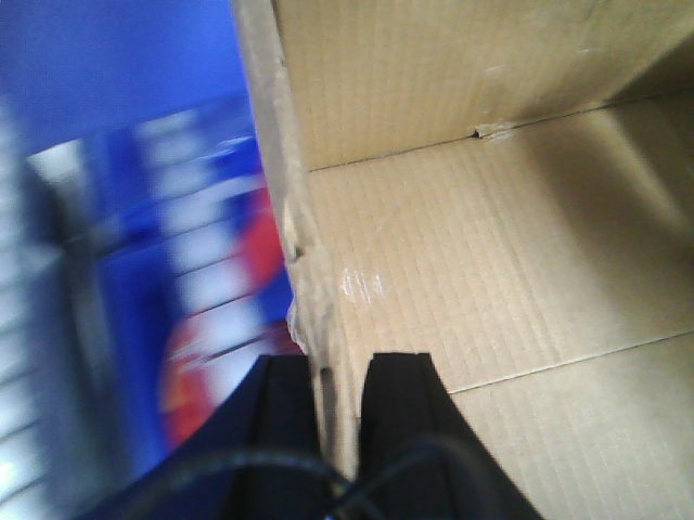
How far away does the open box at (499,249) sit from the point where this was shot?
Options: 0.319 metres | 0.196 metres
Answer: 0.319 metres
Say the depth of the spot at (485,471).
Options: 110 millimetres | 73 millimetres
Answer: 73 millimetres
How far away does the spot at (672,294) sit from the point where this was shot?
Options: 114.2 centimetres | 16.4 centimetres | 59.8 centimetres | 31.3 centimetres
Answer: 31.3 centimetres
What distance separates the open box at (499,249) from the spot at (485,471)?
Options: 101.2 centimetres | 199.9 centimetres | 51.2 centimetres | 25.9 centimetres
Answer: 25.9 centimetres
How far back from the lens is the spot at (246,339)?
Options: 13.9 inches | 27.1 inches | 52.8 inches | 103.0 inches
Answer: 13.9 inches
